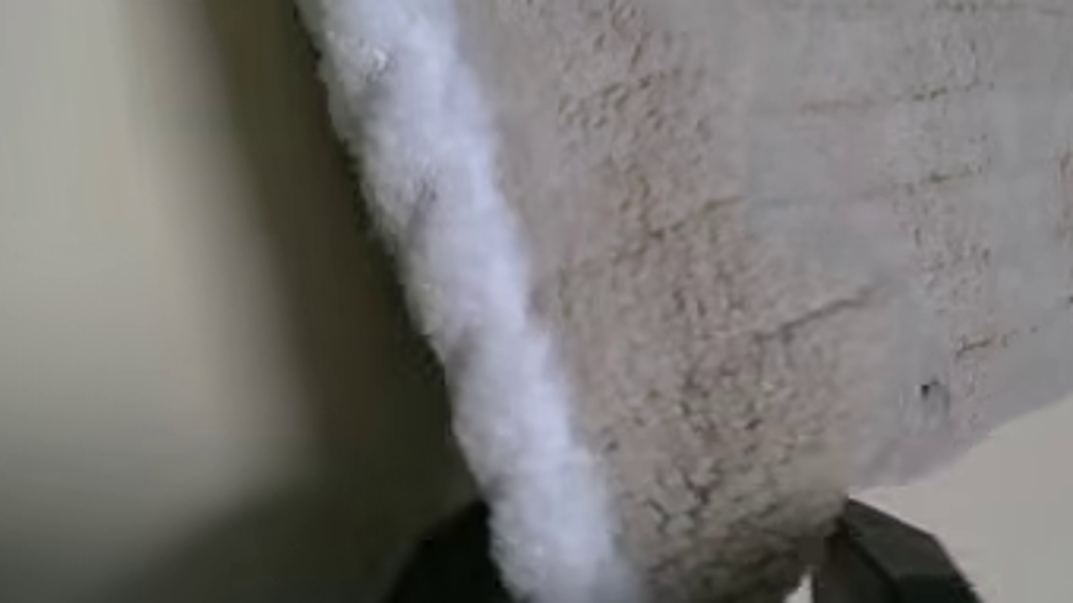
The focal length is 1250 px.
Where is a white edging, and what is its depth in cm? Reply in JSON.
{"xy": [408, 108], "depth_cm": 9.7}
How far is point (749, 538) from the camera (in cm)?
11.2
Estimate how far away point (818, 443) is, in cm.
12.0
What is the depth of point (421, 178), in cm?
9.9
